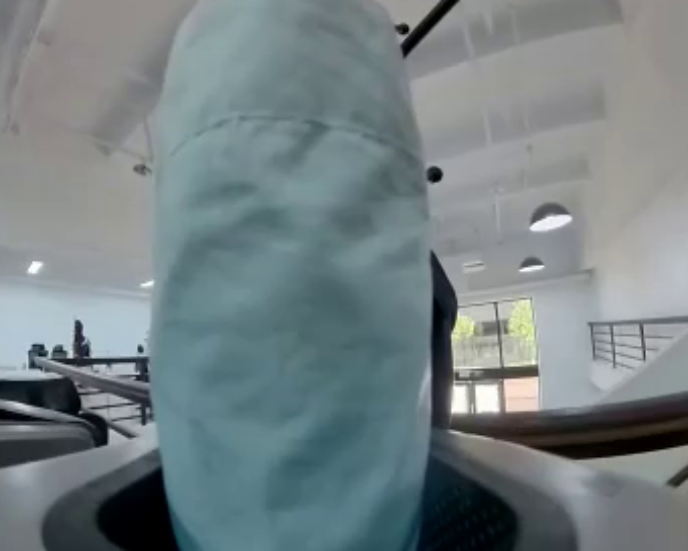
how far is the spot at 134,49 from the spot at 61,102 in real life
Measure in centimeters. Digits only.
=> 108.3
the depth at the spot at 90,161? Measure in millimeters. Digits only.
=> 3134
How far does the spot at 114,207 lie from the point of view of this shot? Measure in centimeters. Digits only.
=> 402.6
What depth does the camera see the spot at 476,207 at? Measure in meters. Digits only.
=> 5.465
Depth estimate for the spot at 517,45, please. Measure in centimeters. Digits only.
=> 259.3
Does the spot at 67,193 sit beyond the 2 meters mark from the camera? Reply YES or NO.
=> YES
